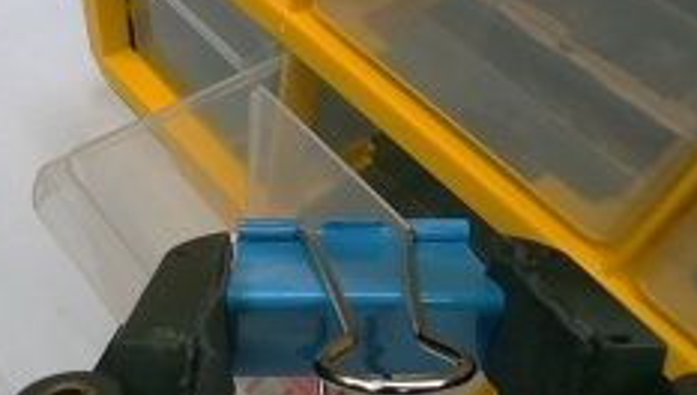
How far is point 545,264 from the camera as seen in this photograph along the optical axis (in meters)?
0.092

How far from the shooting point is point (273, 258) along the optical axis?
0.339ft

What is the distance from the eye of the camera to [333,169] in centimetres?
20.1

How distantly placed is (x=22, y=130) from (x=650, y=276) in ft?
0.944

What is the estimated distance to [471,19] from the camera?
163 mm

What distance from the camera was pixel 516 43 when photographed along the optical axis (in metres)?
0.156

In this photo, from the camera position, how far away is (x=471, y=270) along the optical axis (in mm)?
100

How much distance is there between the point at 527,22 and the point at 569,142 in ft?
0.096

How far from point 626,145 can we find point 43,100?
28.9 cm

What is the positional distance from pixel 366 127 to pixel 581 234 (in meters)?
0.078

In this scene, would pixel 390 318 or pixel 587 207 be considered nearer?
pixel 390 318

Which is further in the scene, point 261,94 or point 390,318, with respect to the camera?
point 261,94

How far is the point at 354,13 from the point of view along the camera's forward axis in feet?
0.638

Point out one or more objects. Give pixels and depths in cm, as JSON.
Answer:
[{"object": "blue binder clip", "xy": [354, 297], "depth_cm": 9.0}]

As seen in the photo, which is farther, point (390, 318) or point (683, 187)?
point (683, 187)

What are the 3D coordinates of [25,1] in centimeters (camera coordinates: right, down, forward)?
(-19.1, -11.5, 37.9)

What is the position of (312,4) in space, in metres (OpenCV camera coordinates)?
(-0.012, -0.059, 0.206)

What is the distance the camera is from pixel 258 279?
9.6cm
